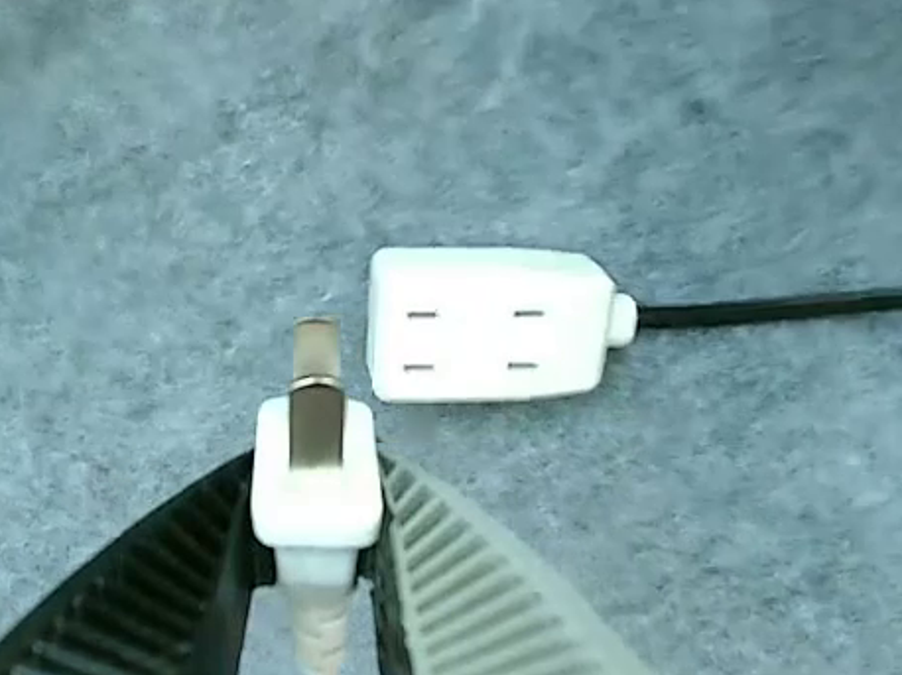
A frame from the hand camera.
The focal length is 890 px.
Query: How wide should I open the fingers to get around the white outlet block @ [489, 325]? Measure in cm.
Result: 3.2 cm
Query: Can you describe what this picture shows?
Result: A gripper with ribbed fingers holds a white plug with metal prongs near a white outlet block on a mottled blue-grey surface.
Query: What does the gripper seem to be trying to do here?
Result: It seems to be plugging a power plug into an extension cord outlet, or to have just unplugged it.
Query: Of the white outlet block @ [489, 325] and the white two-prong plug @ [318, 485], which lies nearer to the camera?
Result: the white two-prong plug
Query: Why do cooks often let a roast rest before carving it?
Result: Resting helps the meat hold on to its juices when it is cut.
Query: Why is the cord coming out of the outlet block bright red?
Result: It isn't red; it's black.
